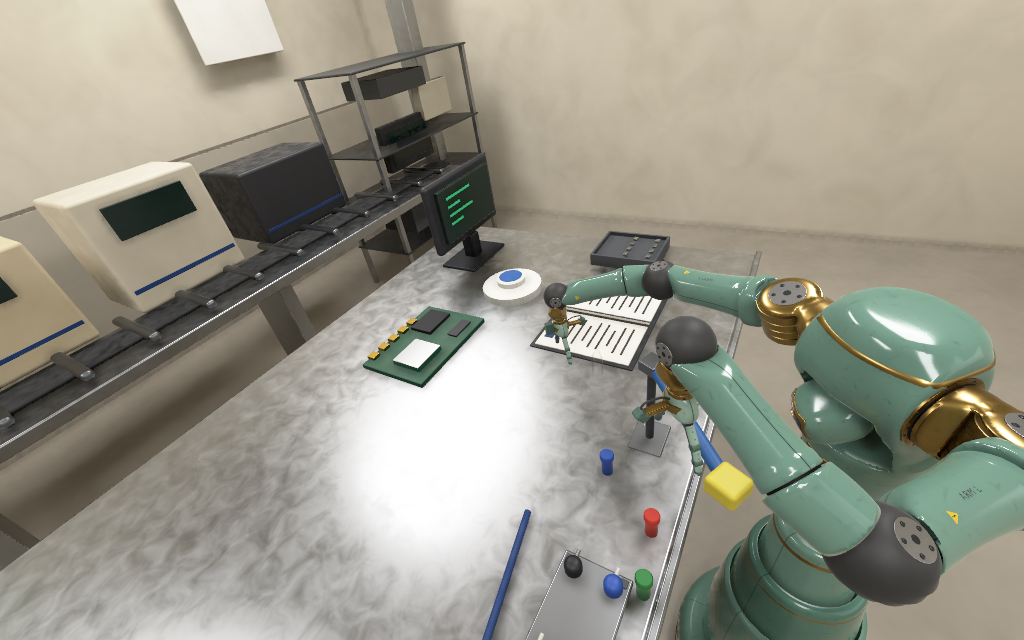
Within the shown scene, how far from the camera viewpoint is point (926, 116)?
8.752 feet

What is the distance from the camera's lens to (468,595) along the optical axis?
86.5 centimetres

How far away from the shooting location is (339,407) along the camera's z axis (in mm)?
1356

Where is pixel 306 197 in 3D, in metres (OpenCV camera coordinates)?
(-1.265, -0.754, 2.742)

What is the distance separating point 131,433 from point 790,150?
4641mm

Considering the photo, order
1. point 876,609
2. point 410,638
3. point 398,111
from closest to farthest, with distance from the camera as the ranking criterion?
1. point 410,638
2. point 876,609
3. point 398,111

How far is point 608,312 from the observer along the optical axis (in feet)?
4.978

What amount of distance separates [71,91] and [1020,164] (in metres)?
5.586

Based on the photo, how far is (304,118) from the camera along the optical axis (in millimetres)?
3791

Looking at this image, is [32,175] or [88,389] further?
[32,175]

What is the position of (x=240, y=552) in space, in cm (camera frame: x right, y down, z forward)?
(-61.8, 52.9, 101.4)

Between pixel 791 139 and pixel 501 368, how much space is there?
2930 mm

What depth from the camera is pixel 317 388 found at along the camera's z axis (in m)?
1.445

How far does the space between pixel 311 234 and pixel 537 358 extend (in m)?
1.872

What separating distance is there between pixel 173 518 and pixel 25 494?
2239 mm

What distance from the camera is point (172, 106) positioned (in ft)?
10.095

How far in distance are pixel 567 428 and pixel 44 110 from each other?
3498 mm

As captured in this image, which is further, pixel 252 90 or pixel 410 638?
pixel 252 90

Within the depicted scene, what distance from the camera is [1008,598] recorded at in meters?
1.401

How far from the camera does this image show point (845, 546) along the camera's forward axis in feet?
1.281

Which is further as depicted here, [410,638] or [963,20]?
[963,20]

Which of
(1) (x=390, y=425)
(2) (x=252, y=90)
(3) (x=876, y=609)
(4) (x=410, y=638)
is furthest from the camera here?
(2) (x=252, y=90)

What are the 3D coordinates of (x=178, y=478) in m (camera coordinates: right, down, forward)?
(-0.916, 0.435, 1.223)
